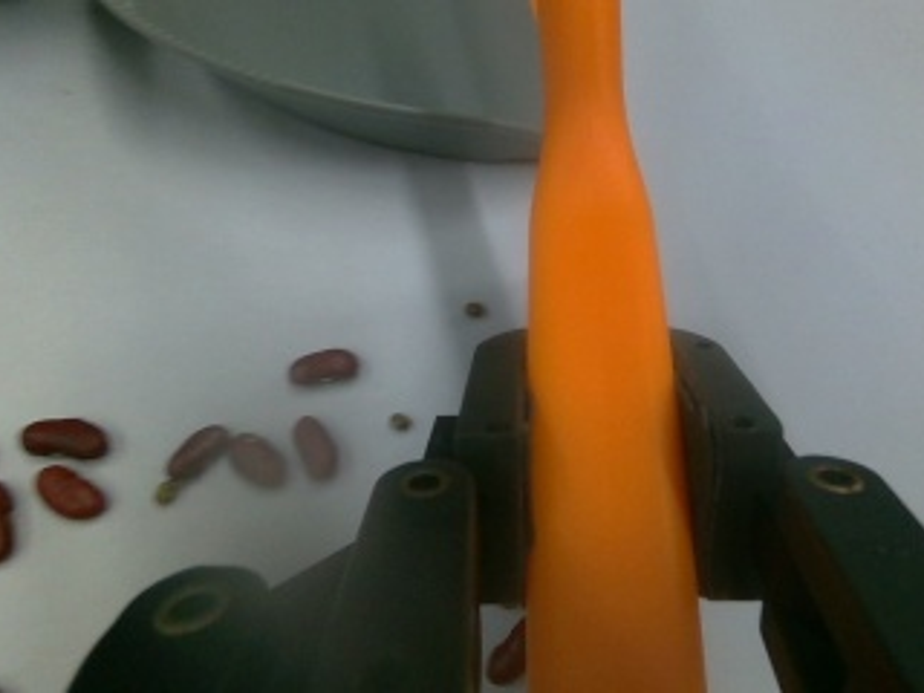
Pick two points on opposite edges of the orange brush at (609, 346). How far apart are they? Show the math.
True size ≈ 1.9 cm
Opposite edges: (528, 352), (667, 343)
Size in the image = √((667 − 528)² + (352 − 343)²) = 139 px
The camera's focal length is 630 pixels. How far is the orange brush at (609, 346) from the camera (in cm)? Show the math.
Distance = focal length × true size ÷ size in the image = 630 × 1.9 ÷ 139 = 8.6 cm
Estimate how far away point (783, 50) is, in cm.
23.9
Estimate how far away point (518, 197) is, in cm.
18.8
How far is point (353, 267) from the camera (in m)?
0.170
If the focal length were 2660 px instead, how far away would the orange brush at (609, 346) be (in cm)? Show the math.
Distance = focal length × true size ÷ size in the image = 2660 × 1.9 ÷ 139 = 36.4 cm
